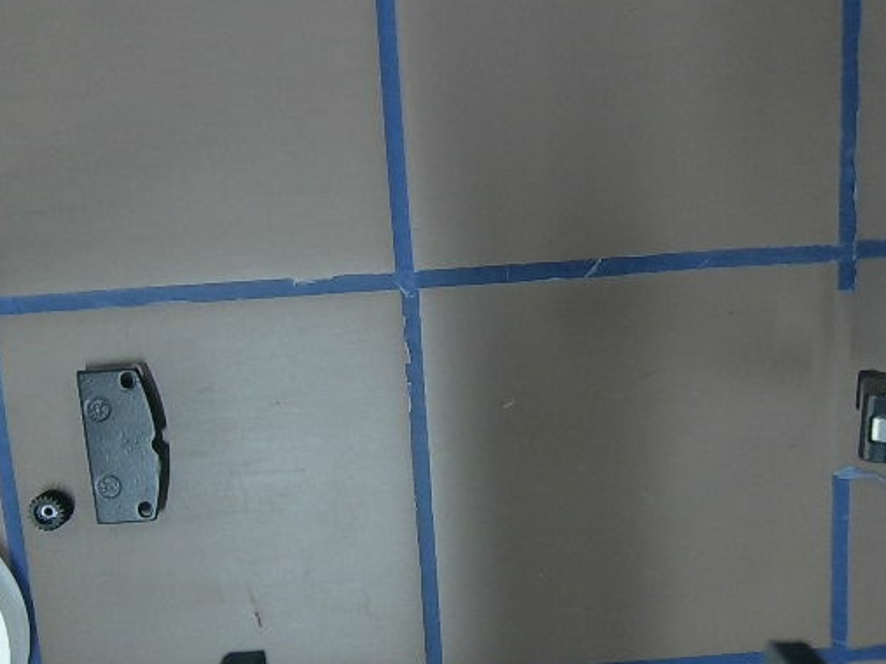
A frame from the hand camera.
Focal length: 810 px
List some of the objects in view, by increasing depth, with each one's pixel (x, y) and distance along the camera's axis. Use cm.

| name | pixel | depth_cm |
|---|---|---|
| black metal plate | [123, 416] | 45.4 |
| small black gear | [51, 509] | 46.6 |

